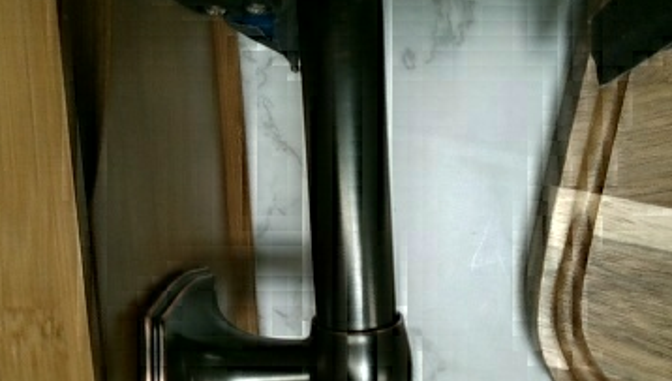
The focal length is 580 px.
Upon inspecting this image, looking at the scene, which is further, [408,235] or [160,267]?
[408,235]

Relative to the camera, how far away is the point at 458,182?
0.724ft

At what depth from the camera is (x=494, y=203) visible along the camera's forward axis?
0.723ft

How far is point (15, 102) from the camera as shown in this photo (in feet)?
0.330

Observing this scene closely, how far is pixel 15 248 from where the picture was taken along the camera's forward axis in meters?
0.104

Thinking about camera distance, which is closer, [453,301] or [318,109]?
[318,109]

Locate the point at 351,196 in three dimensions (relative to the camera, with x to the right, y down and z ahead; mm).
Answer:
(4, 1, 142)

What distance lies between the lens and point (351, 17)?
0.137 m

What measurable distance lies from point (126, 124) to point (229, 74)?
86 millimetres

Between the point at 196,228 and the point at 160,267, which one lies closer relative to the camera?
the point at 160,267

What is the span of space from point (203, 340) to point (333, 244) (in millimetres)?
42

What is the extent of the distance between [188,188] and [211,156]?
0.024 m

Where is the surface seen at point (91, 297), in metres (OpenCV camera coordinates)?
(-0.045, 0.020, 0.107)

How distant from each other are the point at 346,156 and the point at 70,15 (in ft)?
0.219

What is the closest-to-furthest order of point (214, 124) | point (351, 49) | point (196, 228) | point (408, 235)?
point (351, 49)
point (196, 228)
point (214, 124)
point (408, 235)

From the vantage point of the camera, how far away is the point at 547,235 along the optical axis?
205 mm

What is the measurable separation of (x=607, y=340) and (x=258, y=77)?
15.9 cm

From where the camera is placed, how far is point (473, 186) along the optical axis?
22.0 centimetres

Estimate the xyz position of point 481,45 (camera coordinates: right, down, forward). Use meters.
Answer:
(0.054, -0.053, 0.213)

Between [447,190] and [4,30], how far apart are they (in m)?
0.160

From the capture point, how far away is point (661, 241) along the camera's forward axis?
202 millimetres

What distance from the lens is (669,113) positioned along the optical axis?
19.7cm

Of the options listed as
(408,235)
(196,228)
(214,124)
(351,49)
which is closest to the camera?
(351,49)
